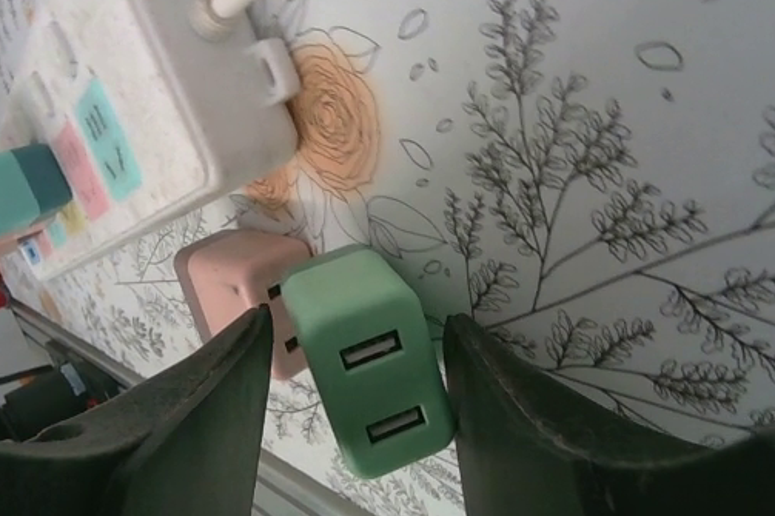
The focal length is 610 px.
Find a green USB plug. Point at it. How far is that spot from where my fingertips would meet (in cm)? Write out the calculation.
Where the fingertips would meet: pixel (357, 323), depth ≈ 14.9 cm
Green USB plug: pixel (372, 378), depth ≈ 13.1 cm
Forward = object depth − fingertip depth = 13.1 − 14.9 = -1.8 cm
Right of the fingertips ≈ 0.3 cm
Down from the fingertips ≈ 1.0 cm
Total distance = √(forward² + right² + down²) = √((-1.8)² + 0.3² + 1.0²) = 2.1 cm
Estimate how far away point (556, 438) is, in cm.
7.2
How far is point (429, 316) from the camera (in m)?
0.157
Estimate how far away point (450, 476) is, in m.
0.181
